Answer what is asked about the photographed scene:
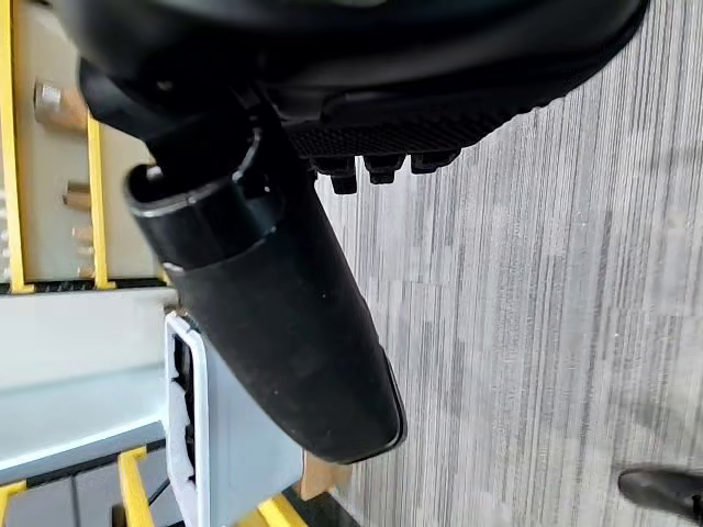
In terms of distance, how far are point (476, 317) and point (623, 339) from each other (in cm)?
27.0

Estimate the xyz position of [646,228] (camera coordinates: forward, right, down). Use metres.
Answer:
(0.526, 0.473, -0.069)

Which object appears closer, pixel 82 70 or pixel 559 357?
pixel 82 70

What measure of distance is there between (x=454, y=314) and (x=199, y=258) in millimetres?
812

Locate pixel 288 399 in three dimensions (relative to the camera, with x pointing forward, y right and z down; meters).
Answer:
(0.079, -0.014, 0.030)

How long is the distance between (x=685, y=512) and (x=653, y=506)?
0.044 metres

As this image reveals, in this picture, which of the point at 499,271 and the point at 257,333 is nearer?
the point at 257,333

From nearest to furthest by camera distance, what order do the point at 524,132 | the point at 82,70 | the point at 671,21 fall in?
the point at 82,70, the point at 671,21, the point at 524,132

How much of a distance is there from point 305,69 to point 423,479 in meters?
1.050

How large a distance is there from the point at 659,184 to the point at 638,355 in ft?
0.890

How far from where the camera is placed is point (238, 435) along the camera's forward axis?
830 mm

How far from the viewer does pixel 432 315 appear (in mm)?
868

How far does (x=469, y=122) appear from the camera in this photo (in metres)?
0.065

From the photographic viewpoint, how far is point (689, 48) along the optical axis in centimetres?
47.5

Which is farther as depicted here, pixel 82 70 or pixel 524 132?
pixel 524 132

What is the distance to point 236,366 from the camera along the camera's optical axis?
0.076 meters

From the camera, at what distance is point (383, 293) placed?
40.13 inches

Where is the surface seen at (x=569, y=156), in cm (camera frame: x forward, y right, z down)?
(61.1, 40.5, -21.4)

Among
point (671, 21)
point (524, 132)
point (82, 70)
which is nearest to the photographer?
point (82, 70)

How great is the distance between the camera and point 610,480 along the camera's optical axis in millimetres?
563

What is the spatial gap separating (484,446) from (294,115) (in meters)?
0.869

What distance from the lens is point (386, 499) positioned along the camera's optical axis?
3.327 ft

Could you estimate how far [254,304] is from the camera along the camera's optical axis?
0.066 metres
